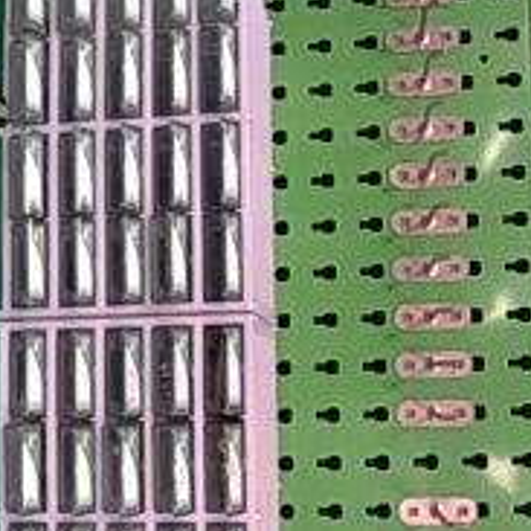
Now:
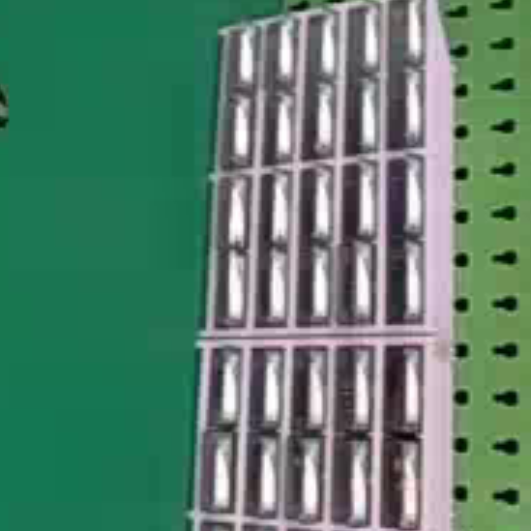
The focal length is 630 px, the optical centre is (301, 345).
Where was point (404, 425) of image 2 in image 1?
[226, 407]
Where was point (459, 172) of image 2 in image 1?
[278, 136]
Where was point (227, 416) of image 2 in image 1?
[33, 406]
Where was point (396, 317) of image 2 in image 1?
[214, 295]
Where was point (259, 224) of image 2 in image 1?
[59, 191]
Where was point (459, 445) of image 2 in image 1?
[284, 416]
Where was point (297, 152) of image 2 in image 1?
[99, 109]
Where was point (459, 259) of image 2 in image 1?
[279, 228]
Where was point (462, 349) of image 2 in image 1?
[284, 320]
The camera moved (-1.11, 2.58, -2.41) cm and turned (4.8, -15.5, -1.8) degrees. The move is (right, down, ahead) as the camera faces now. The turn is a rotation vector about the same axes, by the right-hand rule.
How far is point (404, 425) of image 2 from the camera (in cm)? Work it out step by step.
In image 1: (226, 407)
Lens distortion: small
With the camera's turn undone = (226, 407) rotated by (-4.8, 15.5, 1.8) degrees = (395, 462)
Shift in y = 462 − 425 = 37 px
Pixels from centre = 462 − 345 = 117 px
Depth = (focal length × move down − pixels from centre × move ahead) / shift = (630 × 2.58 − 117 × (-2.41)) / 37 = (1625.4 − (-281.97)) / 37 = 1907.37 / 37 = 51.6 cm
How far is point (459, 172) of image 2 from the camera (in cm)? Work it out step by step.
In image 1: (278, 136)
Lens distortion: small
With the camera's turn undone = (278, 136) rotated by (-4.8, 15.5, 1.8) degrees = (456, 190)
Shift in y = 190 − 172 = 18 px
Pixels from centre = 190 − 345 = -155 px
Depth = (focal length × move down − pixels from centre × move ahead) / shift = (630 × 2.58 − (-155) × (-2.41)) / 18 = (1625.4 − 373.55) / 18 = 1251.85 / 18 = 69.5 cm
